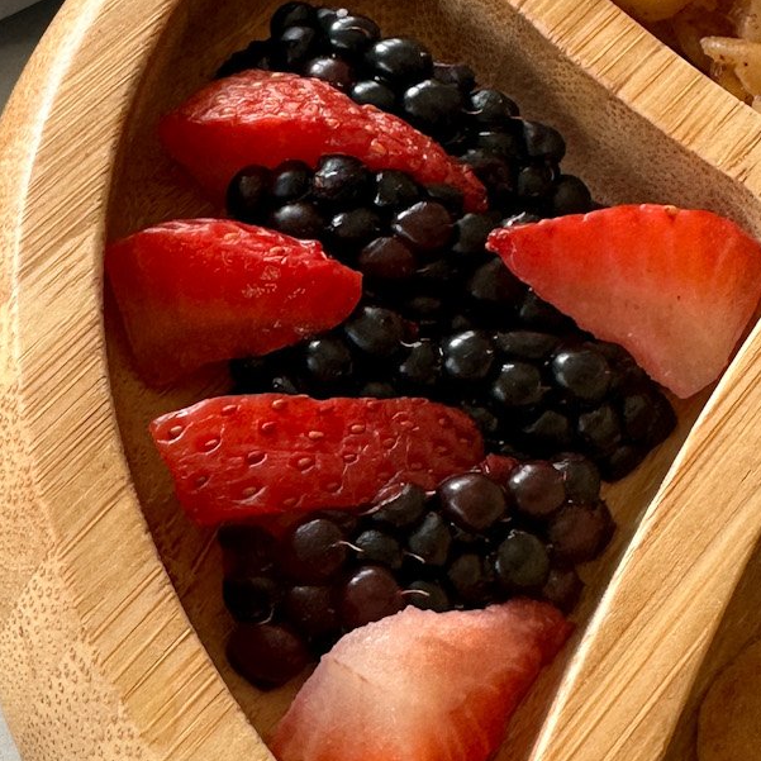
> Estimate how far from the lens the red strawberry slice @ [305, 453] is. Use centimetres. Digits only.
29.4
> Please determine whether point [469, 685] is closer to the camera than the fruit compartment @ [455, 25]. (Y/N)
Y
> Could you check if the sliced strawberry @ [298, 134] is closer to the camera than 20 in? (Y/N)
Y
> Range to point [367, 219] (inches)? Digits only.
12.1
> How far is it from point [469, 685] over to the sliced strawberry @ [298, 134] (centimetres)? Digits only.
6.8
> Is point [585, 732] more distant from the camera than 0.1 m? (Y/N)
Y
